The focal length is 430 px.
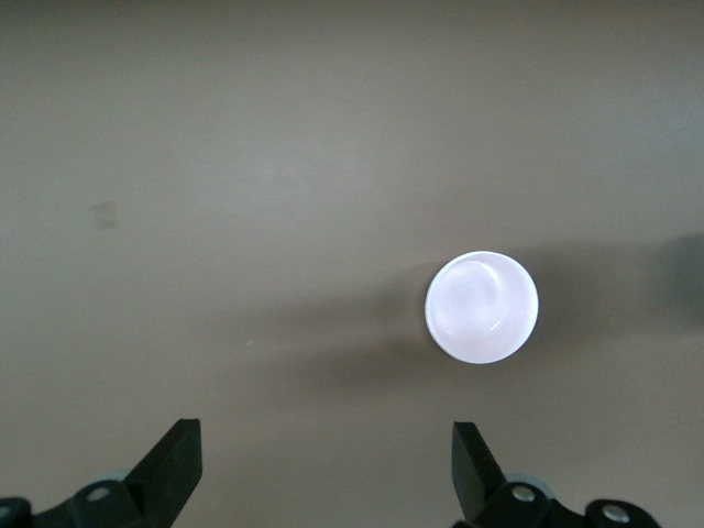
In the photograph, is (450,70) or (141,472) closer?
(141,472)

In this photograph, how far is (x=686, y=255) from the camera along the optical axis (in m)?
0.509

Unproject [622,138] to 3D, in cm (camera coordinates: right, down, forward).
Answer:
(30.9, -15.1, 49.0)

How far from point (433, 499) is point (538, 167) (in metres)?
0.415

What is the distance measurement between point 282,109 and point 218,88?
0.071m

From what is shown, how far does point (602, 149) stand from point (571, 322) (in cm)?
20.6

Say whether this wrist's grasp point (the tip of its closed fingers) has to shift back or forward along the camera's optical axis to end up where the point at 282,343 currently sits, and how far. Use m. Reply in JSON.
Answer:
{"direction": "forward", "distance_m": 0.322}

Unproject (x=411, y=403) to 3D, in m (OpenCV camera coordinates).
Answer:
(0.067, 0.159, 0.503)

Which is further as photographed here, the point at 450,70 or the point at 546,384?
the point at 546,384

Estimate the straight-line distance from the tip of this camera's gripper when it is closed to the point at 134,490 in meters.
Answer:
0.071

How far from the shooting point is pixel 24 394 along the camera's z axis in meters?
0.472

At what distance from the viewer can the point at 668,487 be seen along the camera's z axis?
0.536 m

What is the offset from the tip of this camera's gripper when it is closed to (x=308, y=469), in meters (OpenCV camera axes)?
(-0.045, 0.175, 0.337)

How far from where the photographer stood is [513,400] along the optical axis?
51.1 cm

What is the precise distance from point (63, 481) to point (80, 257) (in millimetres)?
258

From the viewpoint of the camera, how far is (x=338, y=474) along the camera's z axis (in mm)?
505

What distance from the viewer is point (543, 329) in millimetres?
505

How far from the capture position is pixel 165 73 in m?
0.450

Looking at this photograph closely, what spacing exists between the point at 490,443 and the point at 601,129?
0.393m

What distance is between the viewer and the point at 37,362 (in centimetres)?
47.0

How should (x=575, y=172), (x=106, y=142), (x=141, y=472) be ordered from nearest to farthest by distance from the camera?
(x=141, y=472), (x=106, y=142), (x=575, y=172)

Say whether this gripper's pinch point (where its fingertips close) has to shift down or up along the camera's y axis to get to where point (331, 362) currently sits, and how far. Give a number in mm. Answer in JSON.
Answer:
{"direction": "down", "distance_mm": 46}

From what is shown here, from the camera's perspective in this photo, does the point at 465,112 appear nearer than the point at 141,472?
No

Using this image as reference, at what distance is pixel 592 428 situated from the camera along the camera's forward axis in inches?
20.54

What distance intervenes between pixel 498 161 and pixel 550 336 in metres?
0.216

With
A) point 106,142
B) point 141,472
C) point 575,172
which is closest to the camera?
point 141,472

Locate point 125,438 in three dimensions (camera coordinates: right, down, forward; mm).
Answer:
(-263, 194, 484)
